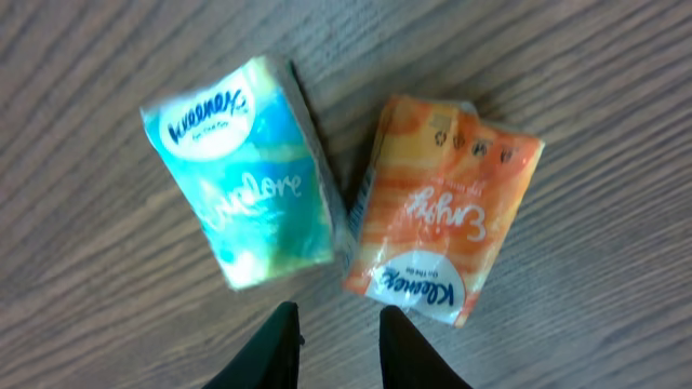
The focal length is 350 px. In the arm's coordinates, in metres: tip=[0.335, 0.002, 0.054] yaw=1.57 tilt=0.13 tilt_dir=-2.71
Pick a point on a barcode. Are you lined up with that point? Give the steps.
Barcode: pixel (357, 216)
Where the gripper would land: (348, 258)
Offset right in the picture ≈ 0.003 m
Offset up in the picture ≈ 0.015 m
Picture right, in the arm's axes = (cos(yaw), sin(yaw)) = (cos(1.57), sin(1.57)) = (0.001, 1.000)
Picture up, in the arm's axes = (-sin(yaw), cos(yaw)) = (-1.000, 0.001)
Move = offset right × picture right + offset up × picture up = 0.003 × (0.001, 1.000) + 0.015 × (-1.000, 0.001) = (-0.015, 0.003) m
New position = tip + move = (0.335, 0.002) + (-0.015, 0.003) = (0.320, 0.005) m
Length of the move = √((-0.015)² + 0.003²) = 0.015 m
Lined up (within 0.02 m)? 0.015 < 0.02, so yes
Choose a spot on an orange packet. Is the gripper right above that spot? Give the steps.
Orange packet: pixel (450, 171)
Where the gripper would land: (348, 258)
Offset right in the picture ≈ 0.033 m
Offset up in the picture ≈ 0.034 m
Picture right, in the arm's axes = (cos(yaw), sin(yaw)) = (cos(1.57), sin(1.57)) = (0.001, 1.000)
Picture up, in the arm's axes = (-sin(yaw), cos(yaw)) = (-1.000, 0.001)
Move = offset right × picture right + offset up × picture up = 0.033 × (0.001, 1.000) + 0.034 × (-1.000, 0.001) = (-0.034, 0.033) m
New position = tip + move = (0.335, 0.002) + (-0.034, 0.033) = (0.301, 0.035) m
Length of the move = √((-0.034)² + 0.033²) = 0.047 m
Lined up (within 0.02 m)? 0.047 ≥ 0.02, so no
